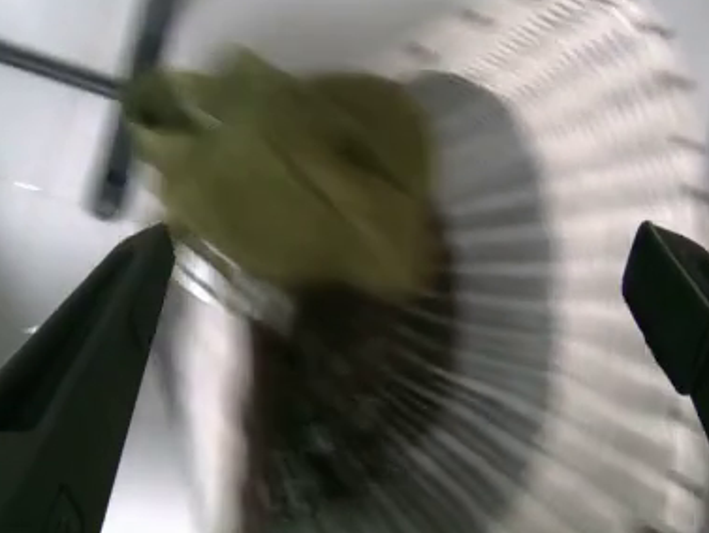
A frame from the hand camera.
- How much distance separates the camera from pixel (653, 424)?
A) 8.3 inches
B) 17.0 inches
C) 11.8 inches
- B) 17.0 inches
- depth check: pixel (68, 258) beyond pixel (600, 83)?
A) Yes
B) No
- A) Yes
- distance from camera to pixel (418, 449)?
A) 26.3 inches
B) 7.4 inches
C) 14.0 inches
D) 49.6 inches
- A) 26.3 inches
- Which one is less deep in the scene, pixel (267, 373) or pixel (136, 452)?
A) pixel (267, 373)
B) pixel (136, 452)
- A) pixel (267, 373)
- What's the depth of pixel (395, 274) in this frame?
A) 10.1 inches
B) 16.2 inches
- A) 10.1 inches
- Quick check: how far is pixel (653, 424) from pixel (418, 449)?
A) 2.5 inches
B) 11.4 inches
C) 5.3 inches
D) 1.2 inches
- B) 11.4 inches
